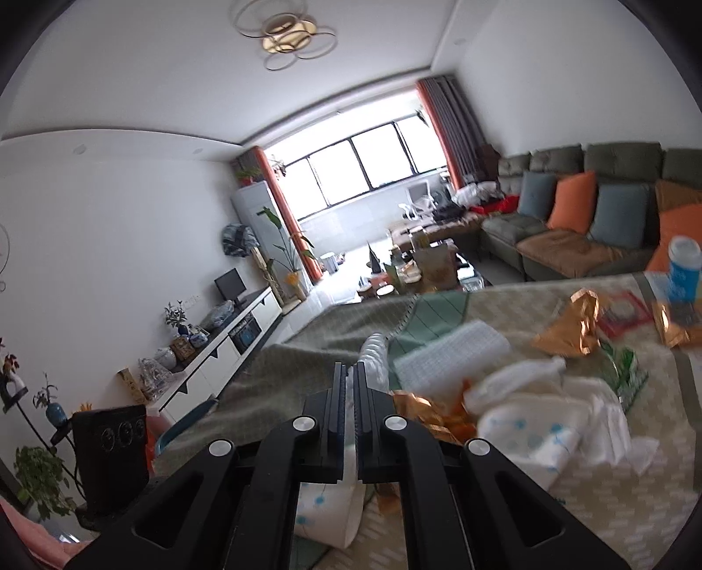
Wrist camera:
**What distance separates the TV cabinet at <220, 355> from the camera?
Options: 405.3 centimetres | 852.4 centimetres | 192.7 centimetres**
192.7 centimetres

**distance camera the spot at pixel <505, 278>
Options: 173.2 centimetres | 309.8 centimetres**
173.2 centimetres

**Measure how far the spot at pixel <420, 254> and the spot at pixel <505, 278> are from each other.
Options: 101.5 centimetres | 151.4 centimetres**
101.5 centimetres

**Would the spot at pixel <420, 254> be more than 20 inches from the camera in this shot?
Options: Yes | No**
Yes

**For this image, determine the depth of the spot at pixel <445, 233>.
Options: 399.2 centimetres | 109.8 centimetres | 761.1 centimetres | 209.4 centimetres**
209.4 centimetres

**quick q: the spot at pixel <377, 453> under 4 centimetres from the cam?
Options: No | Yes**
No

